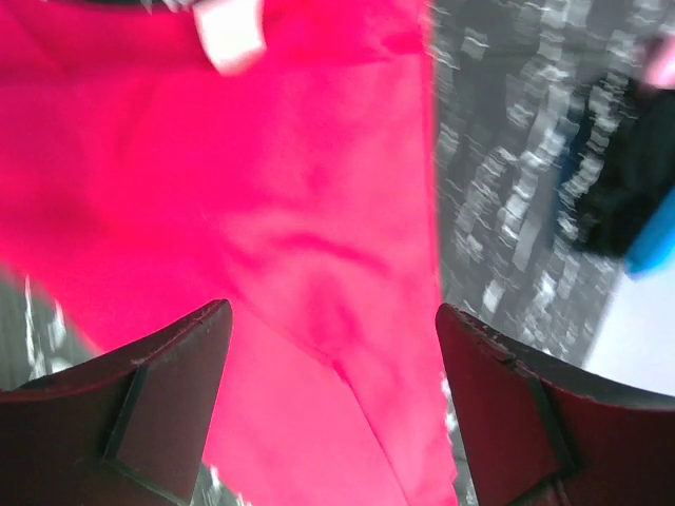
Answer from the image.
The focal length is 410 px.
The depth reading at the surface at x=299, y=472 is 0.316 m.
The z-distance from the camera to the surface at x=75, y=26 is 0.147 m.
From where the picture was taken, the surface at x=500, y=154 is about 0.330 m away.
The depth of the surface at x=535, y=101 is 0.332 m.
